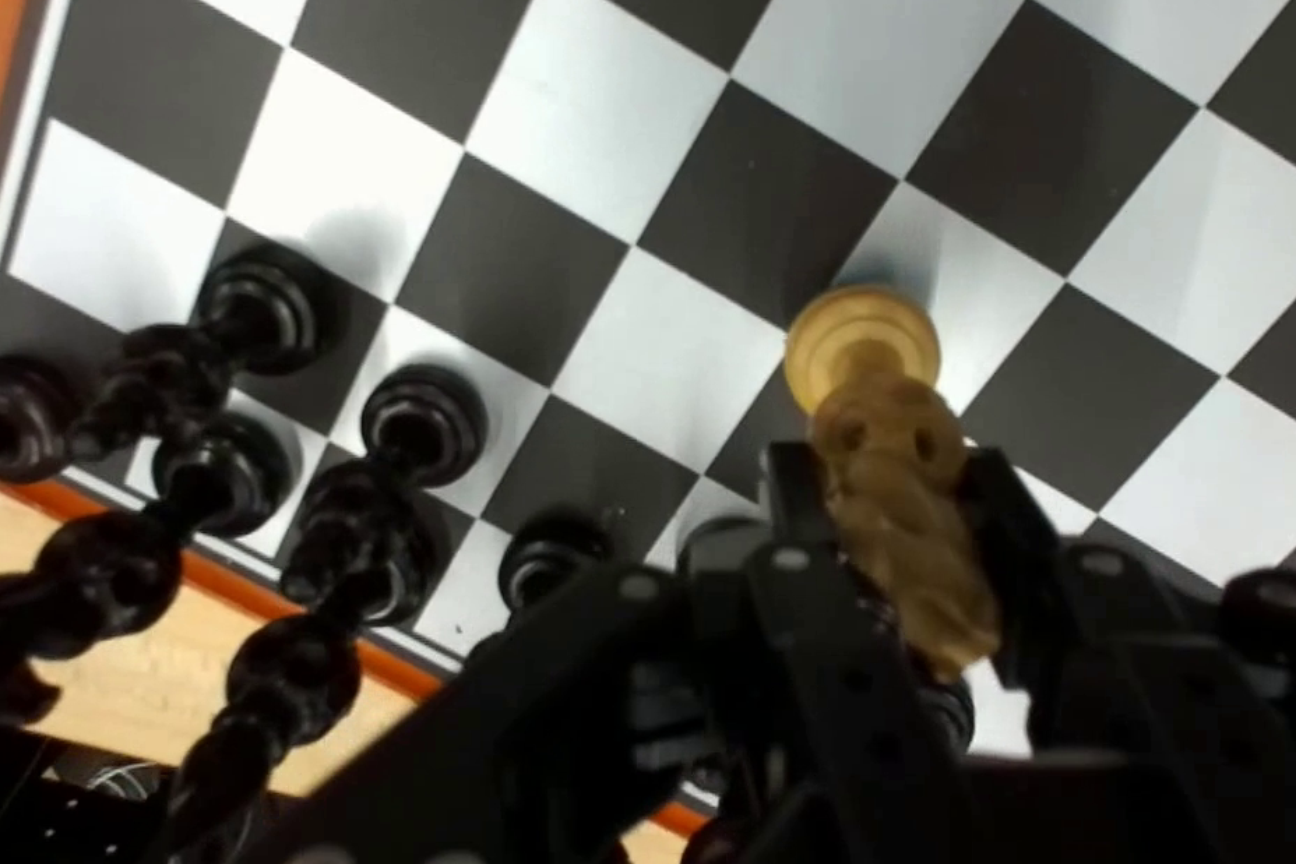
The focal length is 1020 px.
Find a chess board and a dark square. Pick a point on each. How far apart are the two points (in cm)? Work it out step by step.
Chess board: pixel (1190, 131), depth: about 19.1 cm
Dark square: pixel (1060, 129), depth: about 19.3 cm
Difference in the image plane: about 2.3 cm
Depth difference = 19.3 - 19.1 = 0.2 cm
Straight-line distance = sqrt(difference in the image plane^2 + depth difference^2) = sqrt(2.3^2 + 0.2^2) = 2.3 cm
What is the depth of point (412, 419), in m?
0.221
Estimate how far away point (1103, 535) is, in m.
0.227
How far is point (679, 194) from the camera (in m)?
0.206
